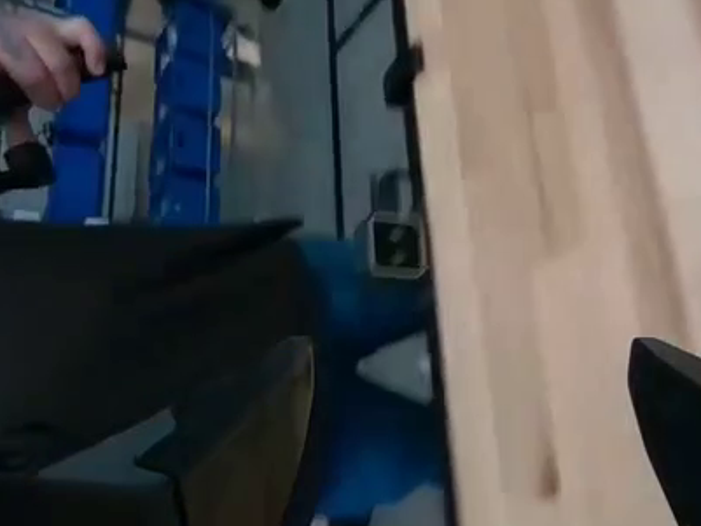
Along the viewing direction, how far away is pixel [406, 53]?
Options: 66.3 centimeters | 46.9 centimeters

46.9 centimeters

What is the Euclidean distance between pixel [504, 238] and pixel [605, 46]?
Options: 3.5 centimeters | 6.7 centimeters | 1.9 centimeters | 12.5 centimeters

12.5 centimeters

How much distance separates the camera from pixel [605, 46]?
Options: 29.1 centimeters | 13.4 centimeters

29.1 centimeters

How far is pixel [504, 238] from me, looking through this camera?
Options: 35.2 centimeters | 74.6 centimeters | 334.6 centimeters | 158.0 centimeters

35.2 centimeters

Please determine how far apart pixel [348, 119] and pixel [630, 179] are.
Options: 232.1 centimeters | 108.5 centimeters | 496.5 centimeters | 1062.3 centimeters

232.1 centimeters

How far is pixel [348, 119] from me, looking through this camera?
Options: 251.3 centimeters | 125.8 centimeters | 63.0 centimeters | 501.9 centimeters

251.3 centimeters

